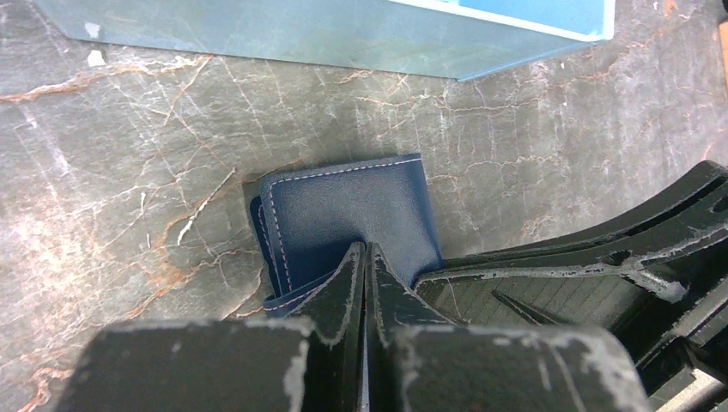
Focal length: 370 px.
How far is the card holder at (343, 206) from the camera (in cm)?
15.7
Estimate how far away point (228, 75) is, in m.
0.141
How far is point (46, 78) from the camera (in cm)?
11.6
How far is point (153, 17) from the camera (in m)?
0.107
